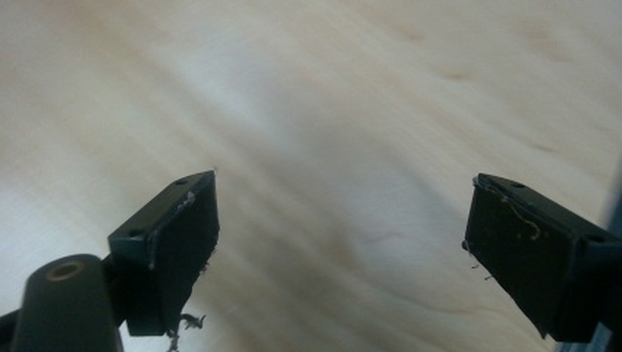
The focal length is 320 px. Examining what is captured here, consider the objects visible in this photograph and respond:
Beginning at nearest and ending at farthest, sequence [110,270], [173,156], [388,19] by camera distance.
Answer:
1. [110,270]
2. [173,156]
3. [388,19]

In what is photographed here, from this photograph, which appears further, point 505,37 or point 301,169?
point 505,37

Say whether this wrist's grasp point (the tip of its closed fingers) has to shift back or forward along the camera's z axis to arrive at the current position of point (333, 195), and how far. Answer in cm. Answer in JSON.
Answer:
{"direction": "forward", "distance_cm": 3.1}

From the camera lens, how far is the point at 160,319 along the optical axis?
0.067 m

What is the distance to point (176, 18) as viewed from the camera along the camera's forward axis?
5.83 inches

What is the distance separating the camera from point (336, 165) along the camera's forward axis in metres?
0.148

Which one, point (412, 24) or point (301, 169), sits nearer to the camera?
point (301, 169)

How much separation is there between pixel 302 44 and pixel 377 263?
0.112 meters

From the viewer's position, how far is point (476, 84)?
0.182m

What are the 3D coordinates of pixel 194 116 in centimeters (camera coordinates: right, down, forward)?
(-5.0, -2.6, 13.8)

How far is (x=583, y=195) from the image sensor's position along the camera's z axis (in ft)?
0.586

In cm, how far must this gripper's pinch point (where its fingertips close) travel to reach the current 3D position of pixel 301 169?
3.4

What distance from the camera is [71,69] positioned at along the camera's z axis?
5.14 inches

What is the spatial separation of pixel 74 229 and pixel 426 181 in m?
0.150

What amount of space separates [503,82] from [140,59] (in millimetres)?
195

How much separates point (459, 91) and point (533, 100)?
51 mm

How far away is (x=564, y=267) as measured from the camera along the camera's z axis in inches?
2.53

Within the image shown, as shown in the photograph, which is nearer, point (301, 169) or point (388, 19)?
point (301, 169)

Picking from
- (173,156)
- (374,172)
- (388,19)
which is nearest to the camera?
(173,156)

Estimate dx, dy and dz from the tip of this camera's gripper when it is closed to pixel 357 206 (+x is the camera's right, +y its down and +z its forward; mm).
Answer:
(12, 7, 32)

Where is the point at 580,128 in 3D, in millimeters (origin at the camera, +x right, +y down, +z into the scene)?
(164, -29, 192)

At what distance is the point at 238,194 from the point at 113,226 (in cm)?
4.7

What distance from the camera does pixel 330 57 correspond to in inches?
6.40

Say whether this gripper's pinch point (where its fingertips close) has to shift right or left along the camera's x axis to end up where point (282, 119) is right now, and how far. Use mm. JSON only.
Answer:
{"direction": "left", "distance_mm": 22}

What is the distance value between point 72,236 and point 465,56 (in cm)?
21.2

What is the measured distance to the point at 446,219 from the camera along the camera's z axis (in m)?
0.154

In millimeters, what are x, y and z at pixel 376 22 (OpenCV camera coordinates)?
(36, -85, 176)
